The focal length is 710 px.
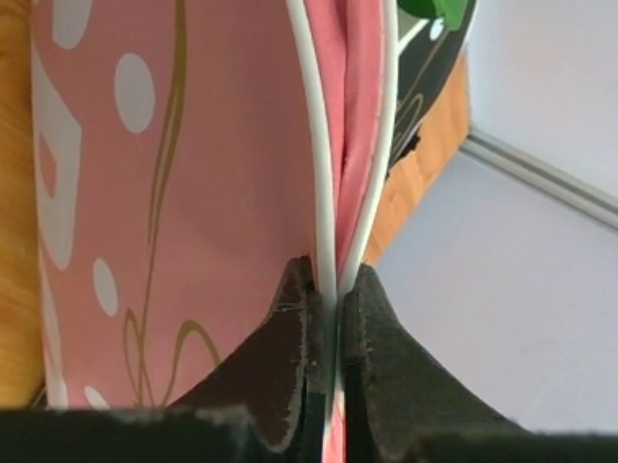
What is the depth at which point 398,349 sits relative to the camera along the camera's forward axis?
3.82 inches

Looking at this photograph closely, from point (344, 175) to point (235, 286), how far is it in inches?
2.47

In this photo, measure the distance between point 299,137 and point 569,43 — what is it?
59.4cm

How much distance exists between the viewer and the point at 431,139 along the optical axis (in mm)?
787

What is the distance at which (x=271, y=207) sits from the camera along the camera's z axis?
16.0 centimetres

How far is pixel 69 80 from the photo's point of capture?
0.285 meters

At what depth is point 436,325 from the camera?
0.867 metres

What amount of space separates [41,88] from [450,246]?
26.23 inches

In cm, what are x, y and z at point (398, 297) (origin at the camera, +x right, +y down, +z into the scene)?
(11.4, 8.2, 88.9)

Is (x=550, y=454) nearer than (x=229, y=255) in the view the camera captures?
Yes

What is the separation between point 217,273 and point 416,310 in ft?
2.317

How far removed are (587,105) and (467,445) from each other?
0.758 meters

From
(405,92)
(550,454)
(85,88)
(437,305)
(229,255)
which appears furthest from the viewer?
(437,305)

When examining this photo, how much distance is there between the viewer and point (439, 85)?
644mm

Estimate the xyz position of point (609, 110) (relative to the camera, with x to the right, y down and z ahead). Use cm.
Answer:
(30.9, -12.5, 70.4)

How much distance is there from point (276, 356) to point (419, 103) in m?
0.556

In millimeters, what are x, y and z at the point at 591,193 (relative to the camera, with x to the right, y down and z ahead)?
(353, -48, 863)

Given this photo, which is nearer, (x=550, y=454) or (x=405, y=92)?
(x=550, y=454)

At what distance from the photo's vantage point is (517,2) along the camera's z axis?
64.8 cm

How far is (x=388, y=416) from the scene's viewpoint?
74mm

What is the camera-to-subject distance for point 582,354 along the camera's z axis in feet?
2.678

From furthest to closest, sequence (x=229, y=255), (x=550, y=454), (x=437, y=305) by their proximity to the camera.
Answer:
1. (x=437, y=305)
2. (x=229, y=255)
3. (x=550, y=454)

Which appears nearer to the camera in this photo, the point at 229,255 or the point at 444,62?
the point at 229,255
